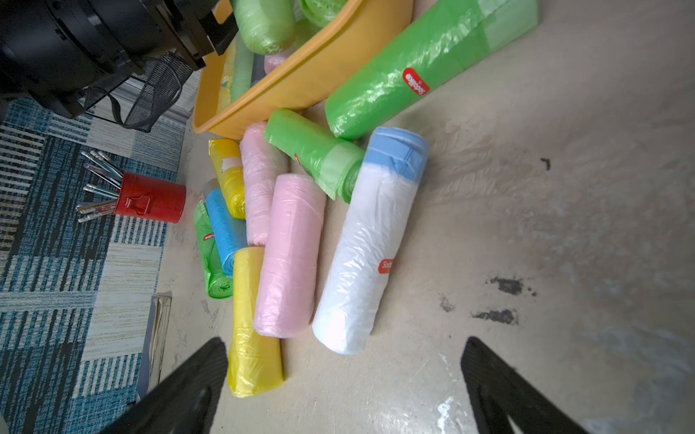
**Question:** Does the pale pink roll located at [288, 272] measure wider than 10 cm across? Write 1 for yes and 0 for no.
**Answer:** 0

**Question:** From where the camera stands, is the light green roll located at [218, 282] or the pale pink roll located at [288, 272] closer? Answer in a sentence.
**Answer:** Measured from the camera, the closer of the light green roll located at [218, 282] and the pale pink roll located at [288, 272] is the pale pink roll.

